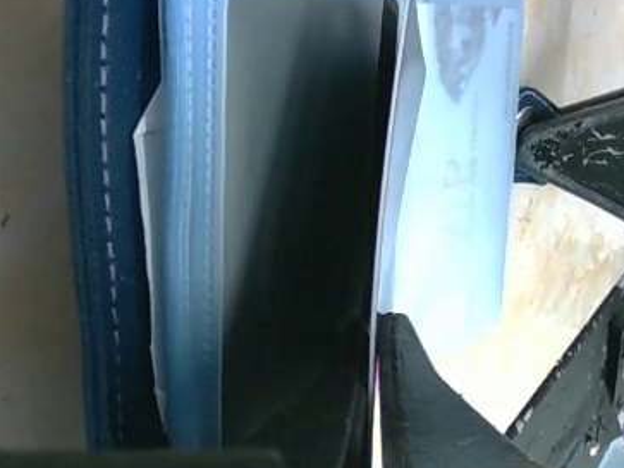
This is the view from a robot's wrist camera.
> Report the depth value at the spot at (392, 164).
around 0.149 m
> i need the depth for the spot at (394, 160)
around 0.151 m
> Using depth, how far is the spot at (392, 164) from the spot at (394, 160)?
around 0.002 m
> The spot at (47, 153) from the spot at (169, 283), distance?
around 0.023 m
> What's the depth of the spot at (114, 88) in this frame?
around 0.093 m
> How far does the spot at (408, 448) lie from the point of view of this shot?
around 0.082 m
